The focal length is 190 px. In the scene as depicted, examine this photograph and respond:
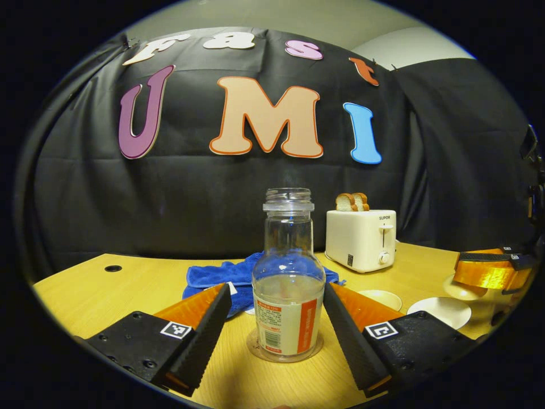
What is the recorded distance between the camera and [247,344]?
0.15 metres

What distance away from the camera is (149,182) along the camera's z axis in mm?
405

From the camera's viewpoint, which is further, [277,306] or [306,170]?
[306,170]

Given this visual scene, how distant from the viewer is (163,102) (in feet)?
1.30

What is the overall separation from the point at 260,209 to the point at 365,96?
74.8 cm

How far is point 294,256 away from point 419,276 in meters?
0.36

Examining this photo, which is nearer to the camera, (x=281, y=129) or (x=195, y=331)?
(x=195, y=331)

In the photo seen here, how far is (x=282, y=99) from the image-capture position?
495 millimetres

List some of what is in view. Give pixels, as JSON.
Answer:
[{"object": "water bottle", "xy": [288, 284]}, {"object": "clear coaster", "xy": [256, 347]}]

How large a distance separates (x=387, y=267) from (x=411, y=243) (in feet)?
1.73

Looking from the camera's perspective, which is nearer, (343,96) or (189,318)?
(189,318)

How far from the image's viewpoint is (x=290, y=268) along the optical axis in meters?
0.12

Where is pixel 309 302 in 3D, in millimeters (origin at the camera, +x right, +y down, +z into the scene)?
(26, 79, 109)

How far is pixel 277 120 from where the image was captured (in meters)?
0.49

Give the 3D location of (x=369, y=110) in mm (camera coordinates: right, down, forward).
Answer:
(424, -476, 617)

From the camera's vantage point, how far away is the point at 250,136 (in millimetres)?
472

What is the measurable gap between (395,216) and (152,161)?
0.63 meters

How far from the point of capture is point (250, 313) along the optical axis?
223mm
